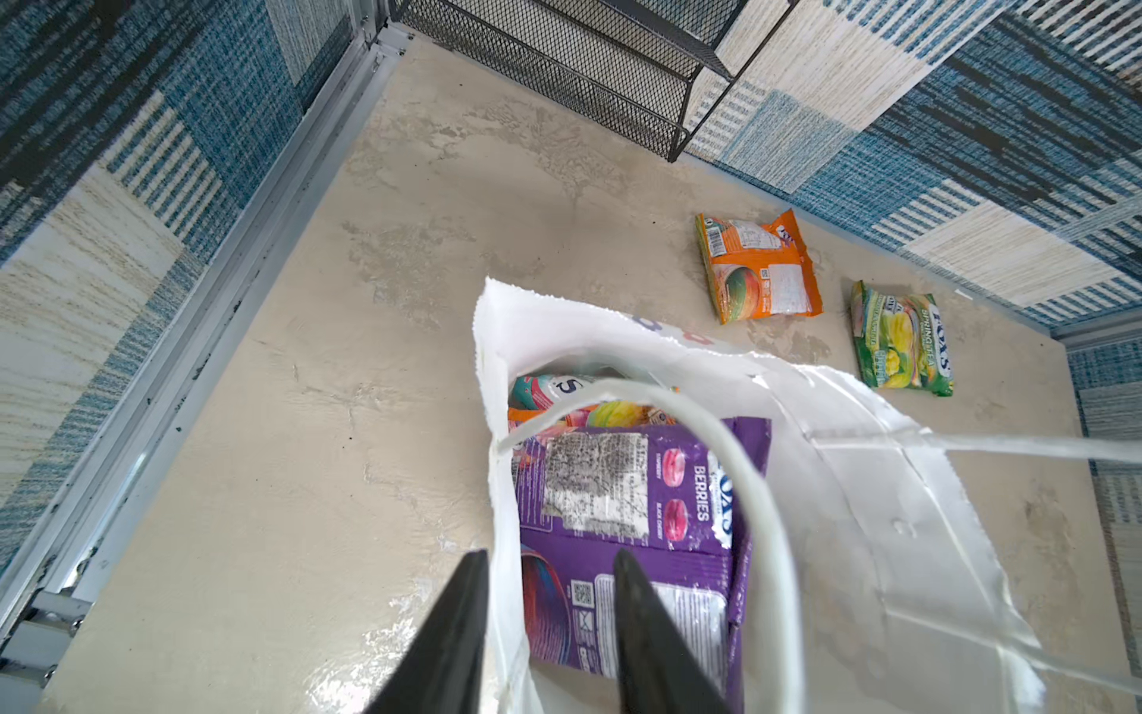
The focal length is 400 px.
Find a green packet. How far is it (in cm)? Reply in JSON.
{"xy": [898, 328], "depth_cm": 52.6}
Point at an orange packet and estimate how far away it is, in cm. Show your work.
Location: (759, 266)
Edge pixels: (755, 223), (764, 316)
Size in pixels = √((764 − 755)² + (316 − 223)²) = 93 px
Real size ≈ 11.2 cm
Depth = focal length × real size / size in pixels = 400 × 11.2 / 93 = 48.2 cm
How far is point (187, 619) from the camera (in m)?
0.298
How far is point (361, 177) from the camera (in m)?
0.434
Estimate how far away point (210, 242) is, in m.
0.412
